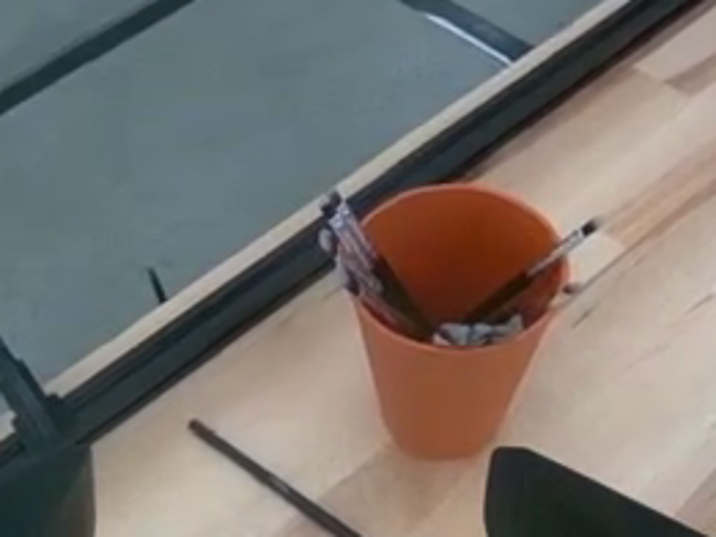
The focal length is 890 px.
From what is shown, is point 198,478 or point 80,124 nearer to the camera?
point 198,478

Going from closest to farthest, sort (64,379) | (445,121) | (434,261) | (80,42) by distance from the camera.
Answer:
(434,261) → (64,379) → (445,121) → (80,42)

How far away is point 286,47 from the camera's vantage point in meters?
2.01

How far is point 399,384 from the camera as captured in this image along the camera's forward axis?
0.36m

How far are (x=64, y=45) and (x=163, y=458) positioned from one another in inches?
73.71

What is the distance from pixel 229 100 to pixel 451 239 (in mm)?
1607

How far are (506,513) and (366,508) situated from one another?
0.30 meters

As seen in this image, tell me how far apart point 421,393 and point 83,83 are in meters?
1.80

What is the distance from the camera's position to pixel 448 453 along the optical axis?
40.2cm

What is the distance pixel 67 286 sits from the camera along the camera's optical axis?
62.84 inches

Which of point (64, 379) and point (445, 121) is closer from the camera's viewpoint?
point (64, 379)

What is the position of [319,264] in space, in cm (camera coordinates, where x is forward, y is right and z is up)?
(47.5, -2.2, 0.2)

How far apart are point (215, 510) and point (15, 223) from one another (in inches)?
57.63

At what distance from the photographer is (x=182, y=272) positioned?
1612mm

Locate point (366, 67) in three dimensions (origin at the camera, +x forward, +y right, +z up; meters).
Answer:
(1.957, 0.009, 0.430)

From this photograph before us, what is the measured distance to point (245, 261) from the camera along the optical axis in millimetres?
470

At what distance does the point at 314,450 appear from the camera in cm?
41.2

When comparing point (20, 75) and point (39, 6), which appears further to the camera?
point (39, 6)

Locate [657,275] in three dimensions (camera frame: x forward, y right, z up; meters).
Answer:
(0.472, 0.147, -0.004)

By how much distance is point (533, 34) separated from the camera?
2000 mm

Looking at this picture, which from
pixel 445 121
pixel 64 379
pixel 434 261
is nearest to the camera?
pixel 434 261

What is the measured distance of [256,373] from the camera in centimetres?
44.0

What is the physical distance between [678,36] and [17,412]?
0.45 metres
